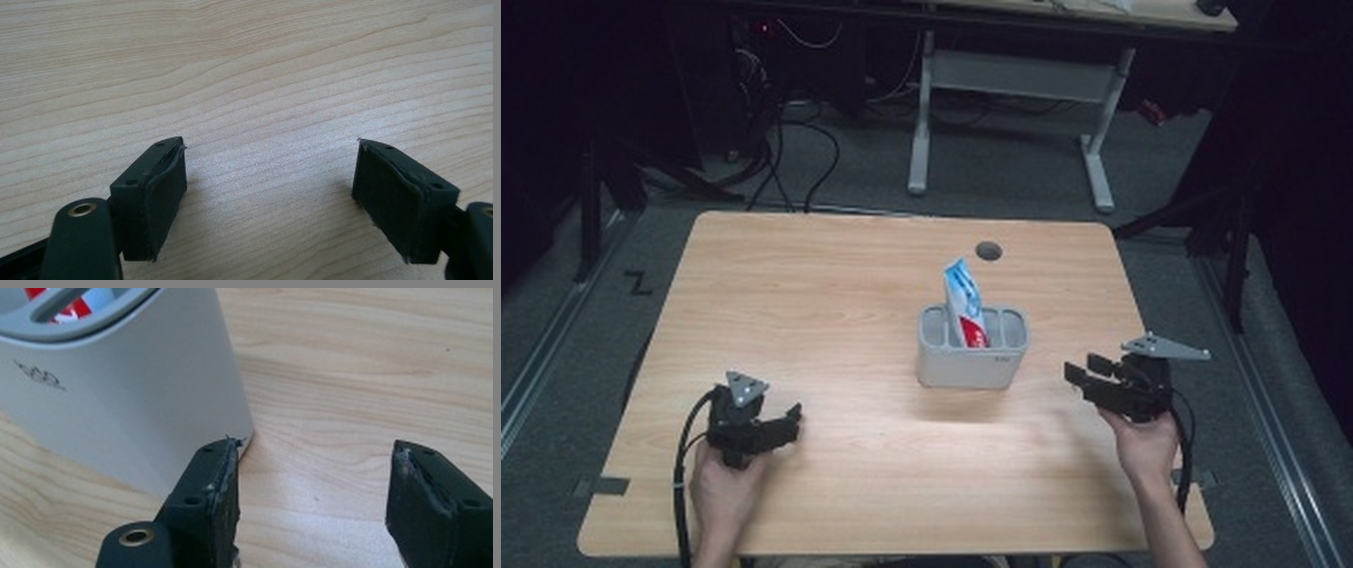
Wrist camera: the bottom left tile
Operator: At what distance from the camera does the grey holder at 107,377 appear? Use m.
Robot: Approx. 0.138 meters
Operator: Tell me the distance from the camera to pixel 252,565. Use m.
Robot: Approx. 0.182 meters
Operator: Would you say pixel 303,315 sits under 0.5 meters away from the camera?
Robot: Yes
Operator: Out of pixel 434,319 and pixel 150,514, which is closer in?
Robot: Pixel 150,514
Operator: which one closer to camera, pixel 10,315 or pixel 4,481?
Robot: Pixel 10,315
